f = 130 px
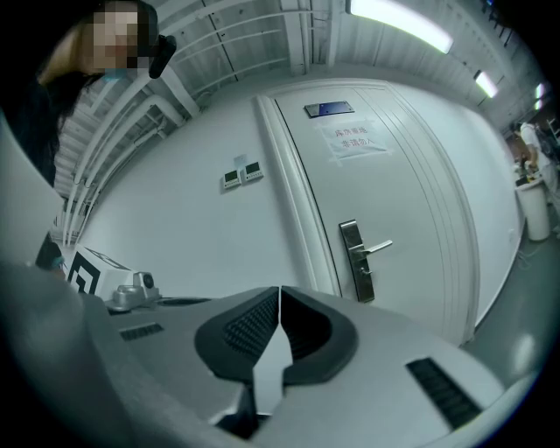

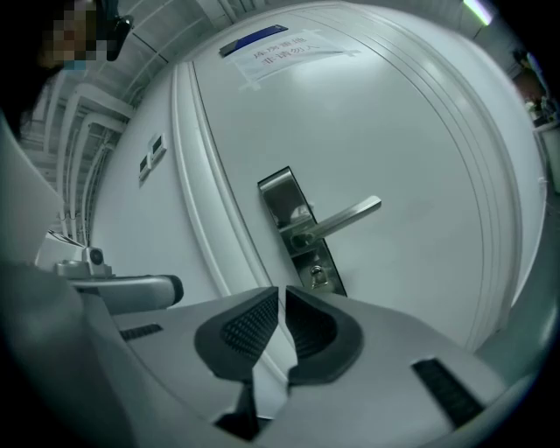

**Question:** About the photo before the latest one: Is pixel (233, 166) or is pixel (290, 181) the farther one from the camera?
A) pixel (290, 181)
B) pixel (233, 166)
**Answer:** B)

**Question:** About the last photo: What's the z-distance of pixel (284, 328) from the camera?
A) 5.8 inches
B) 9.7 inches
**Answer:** B)

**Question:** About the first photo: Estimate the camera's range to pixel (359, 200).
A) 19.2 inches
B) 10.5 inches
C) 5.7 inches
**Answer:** A)

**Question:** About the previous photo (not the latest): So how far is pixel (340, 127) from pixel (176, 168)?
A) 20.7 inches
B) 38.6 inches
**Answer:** B)

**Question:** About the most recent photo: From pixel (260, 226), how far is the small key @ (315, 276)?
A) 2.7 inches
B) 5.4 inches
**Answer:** B)

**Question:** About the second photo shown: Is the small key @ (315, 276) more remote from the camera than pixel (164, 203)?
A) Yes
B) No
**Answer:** B)

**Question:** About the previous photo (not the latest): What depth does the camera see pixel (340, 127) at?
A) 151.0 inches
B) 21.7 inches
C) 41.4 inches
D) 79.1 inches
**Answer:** B)

